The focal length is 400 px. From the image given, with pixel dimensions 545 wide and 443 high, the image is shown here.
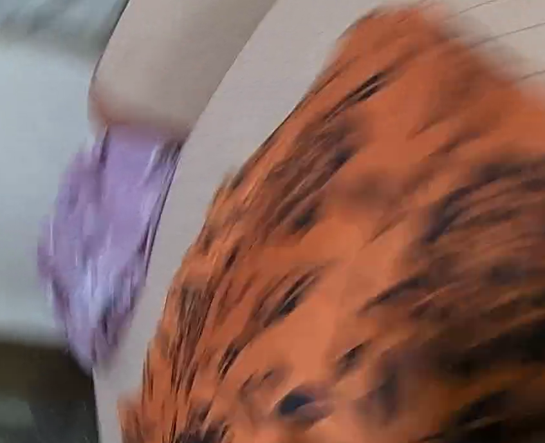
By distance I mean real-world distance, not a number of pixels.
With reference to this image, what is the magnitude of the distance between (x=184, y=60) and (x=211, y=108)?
0.108m

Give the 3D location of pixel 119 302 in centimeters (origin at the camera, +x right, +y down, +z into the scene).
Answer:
(-25.7, 12.1, 61.5)

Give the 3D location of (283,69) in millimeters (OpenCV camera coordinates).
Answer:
(6, -155, 380)

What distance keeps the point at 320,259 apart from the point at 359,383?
55 mm

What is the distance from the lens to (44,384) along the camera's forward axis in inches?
43.49

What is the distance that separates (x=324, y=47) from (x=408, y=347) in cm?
28.2

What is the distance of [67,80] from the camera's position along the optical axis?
2.753 ft

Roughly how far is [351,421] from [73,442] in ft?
4.139

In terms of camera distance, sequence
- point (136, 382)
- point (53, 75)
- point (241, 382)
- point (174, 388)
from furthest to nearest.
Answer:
point (53, 75) > point (136, 382) > point (174, 388) > point (241, 382)

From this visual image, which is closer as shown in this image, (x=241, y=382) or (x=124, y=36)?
(x=241, y=382)

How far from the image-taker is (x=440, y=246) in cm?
11.7

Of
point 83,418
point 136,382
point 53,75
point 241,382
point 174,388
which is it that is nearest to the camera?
point 241,382

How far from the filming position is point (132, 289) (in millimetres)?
605

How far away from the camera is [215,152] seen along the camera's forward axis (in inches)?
18.54

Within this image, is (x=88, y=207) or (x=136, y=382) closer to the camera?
(x=136, y=382)

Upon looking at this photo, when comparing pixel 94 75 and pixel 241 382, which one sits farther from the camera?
pixel 94 75

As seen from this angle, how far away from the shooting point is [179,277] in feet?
1.132

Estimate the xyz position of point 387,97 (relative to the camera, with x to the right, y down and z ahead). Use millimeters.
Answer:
(50, -60, 174)

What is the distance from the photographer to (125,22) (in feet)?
2.033

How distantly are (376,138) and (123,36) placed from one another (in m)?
0.629

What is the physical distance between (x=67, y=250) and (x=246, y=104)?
1.902 feet

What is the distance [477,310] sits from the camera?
9.8cm

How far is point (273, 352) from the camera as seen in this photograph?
16.2cm
